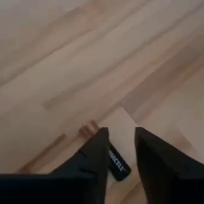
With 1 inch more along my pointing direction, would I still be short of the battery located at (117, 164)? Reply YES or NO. NO
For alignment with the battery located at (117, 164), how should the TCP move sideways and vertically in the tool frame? 0.0 inches to the left; 1.2 inches down
